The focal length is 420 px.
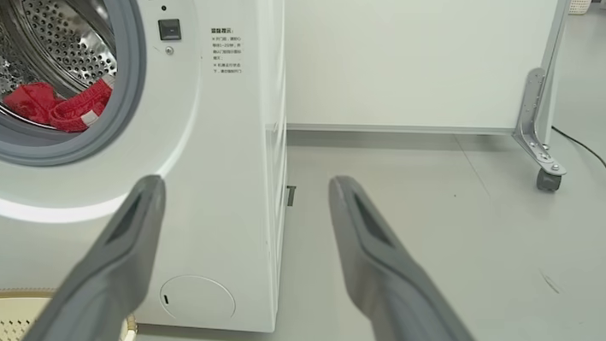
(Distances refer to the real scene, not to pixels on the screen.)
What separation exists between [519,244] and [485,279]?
0.418 feet

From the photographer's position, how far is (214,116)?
1.367 ft

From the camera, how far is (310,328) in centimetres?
61.7

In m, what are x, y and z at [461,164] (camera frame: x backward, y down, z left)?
(-1.055, -0.014, -0.365)

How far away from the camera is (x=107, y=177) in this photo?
468 millimetres

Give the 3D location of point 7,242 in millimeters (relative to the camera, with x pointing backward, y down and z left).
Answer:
(-494, 95, 394)

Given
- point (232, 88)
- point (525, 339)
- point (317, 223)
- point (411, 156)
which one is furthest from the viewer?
point (411, 156)

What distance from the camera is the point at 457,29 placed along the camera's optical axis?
37.47 inches

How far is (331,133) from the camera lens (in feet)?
3.983

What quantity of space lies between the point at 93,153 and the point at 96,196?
0.061 m

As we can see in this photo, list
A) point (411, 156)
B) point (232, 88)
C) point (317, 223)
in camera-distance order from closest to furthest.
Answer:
1. point (232, 88)
2. point (317, 223)
3. point (411, 156)

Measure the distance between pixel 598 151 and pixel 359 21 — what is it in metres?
0.667

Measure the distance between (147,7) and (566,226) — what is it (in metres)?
0.829

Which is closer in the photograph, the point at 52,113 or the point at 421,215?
the point at 52,113

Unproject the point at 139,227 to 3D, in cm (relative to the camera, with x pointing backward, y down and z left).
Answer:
(-8.5, 1.2, 3.5)

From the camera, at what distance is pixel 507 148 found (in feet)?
3.728

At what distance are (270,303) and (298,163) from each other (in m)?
0.542

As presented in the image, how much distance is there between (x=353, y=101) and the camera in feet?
3.373

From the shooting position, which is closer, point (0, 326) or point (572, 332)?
point (0, 326)

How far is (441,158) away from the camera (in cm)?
108.6

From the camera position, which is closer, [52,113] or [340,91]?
[52,113]

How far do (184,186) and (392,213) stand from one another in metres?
0.526

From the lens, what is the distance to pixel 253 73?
15.63 inches
